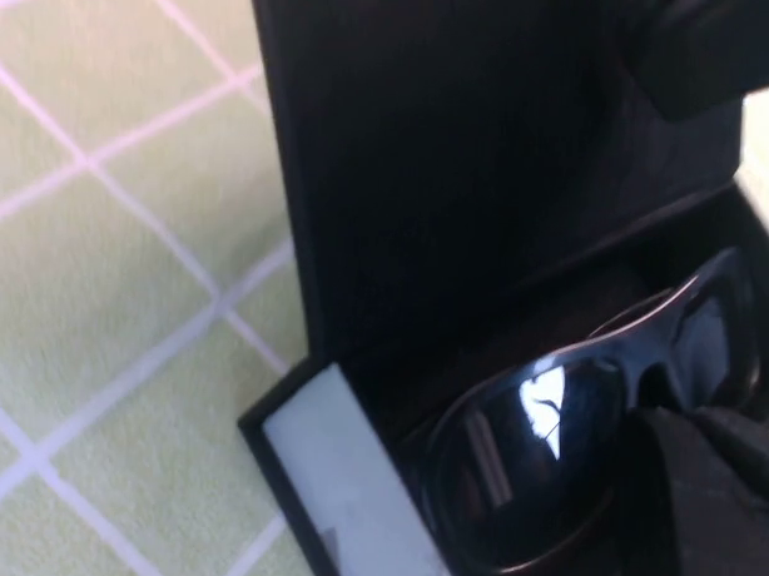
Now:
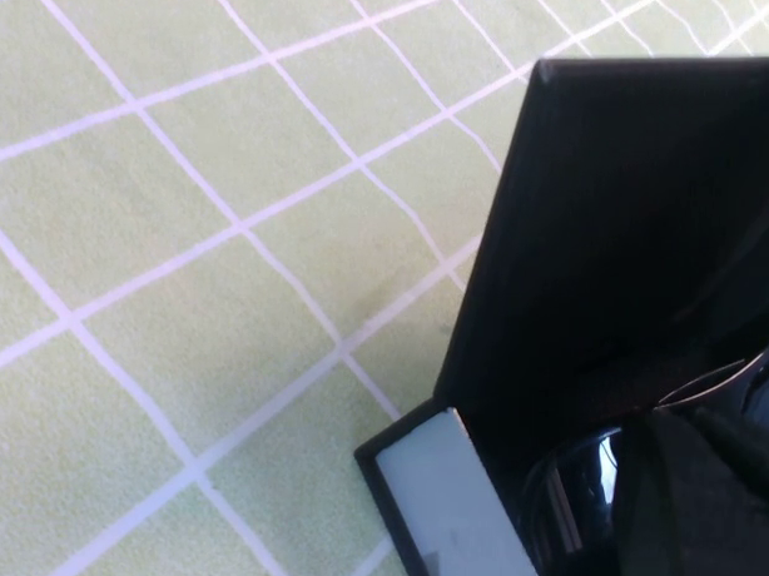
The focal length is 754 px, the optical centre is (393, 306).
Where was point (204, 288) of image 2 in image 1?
[40, 240]
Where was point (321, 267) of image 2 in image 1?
[190, 208]
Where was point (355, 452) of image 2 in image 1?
[237, 421]
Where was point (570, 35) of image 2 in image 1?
out of view
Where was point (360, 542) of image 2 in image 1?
[246, 524]
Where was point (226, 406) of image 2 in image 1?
[72, 380]
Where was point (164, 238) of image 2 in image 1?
out of view
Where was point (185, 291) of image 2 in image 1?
[15, 244]
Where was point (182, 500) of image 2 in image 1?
[18, 496]
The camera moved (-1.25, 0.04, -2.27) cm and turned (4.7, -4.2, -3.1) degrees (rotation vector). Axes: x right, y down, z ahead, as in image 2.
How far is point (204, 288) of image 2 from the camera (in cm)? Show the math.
Same point in image 1: (40, 240)
Lens distortion: small
Corrected for the turn = (40, 240) rotated by (-4.7, 4.2, 3.1) degrees = (109, 286)
Parallax in x = 109 - 204 = -95 px
Pixels from centre = 109 - 393 = -284 px
Depth = (focal length * move right - pixels from centre * move ahead) / parallax = (754 * (-1.25) - (-284) * (-2.27)) / (-95) = (-942.5 - 644.68) / (-95) = -1587.18 / (-95) = 16.7 cm
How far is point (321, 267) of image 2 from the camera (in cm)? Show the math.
Same point in image 1: (190, 208)
Lens distortion: small
Corrected for the turn = (190, 208) rotated by (-4.7, 4.2, 3.1) degrees = (253, 262)
Parallax in x = 253 - 321 = -68 px
Pixels from centre = 253 - 393 = -140 px
Depth = (focal length * move right - pixels from centre * move ahead) / parallax = (754 * (-1.25) - (-140) * (-2.27)) / (-68) = (-942.5 - 317.8) / (-68) = -1260.3 / (-68) = 18.5 cm
